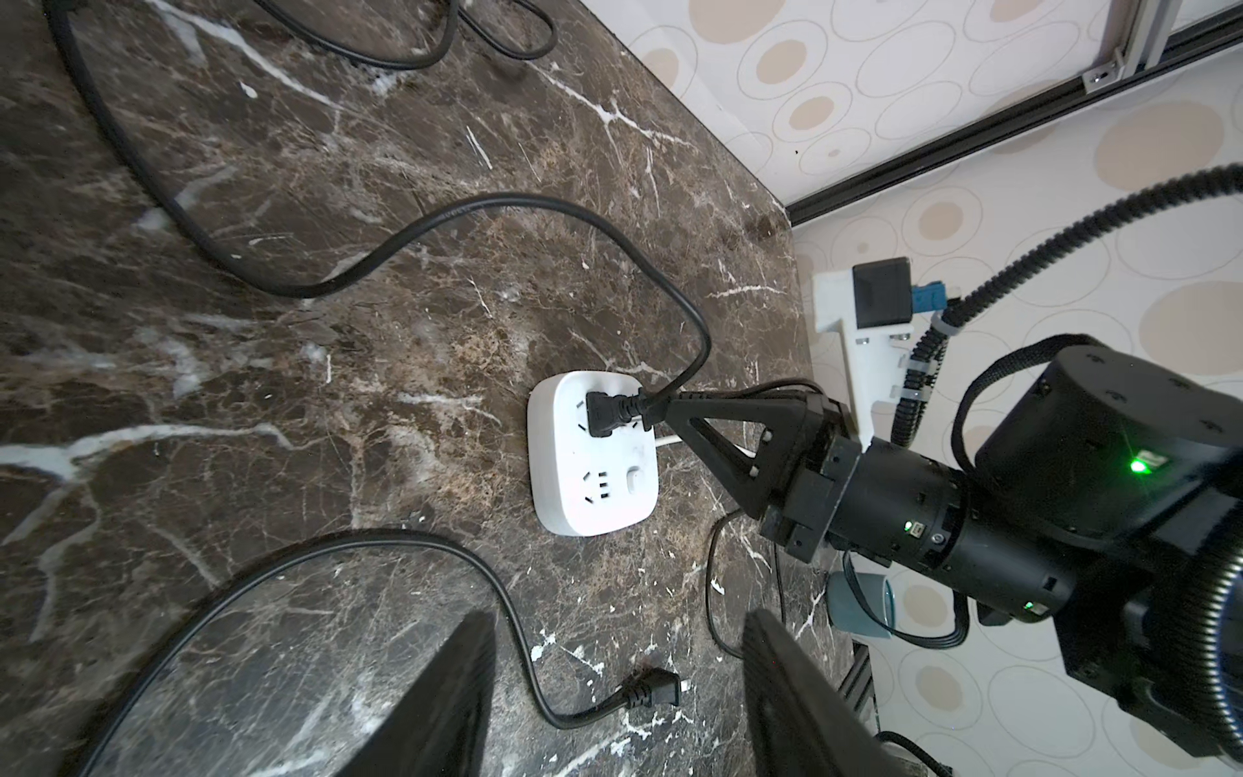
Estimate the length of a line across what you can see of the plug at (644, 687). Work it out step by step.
Actual span: about 4.2 cm
Opposite edges: (621, 689), (681, 686)
Apparent span = sqrt((681 - 621)^2 + (689 - 686)^2) = 60 px
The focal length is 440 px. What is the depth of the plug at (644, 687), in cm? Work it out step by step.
Depth = focal length * actual span / apparent span = 440 * 4.2 / 60 = 30.8 cm
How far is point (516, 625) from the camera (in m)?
0.246
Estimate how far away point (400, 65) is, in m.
0.241
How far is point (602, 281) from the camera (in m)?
0.355
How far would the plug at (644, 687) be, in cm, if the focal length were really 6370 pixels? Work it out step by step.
Depth = focal length * actual span / apparent span = 6370 * 4.2 / 60 = 445.9 cm
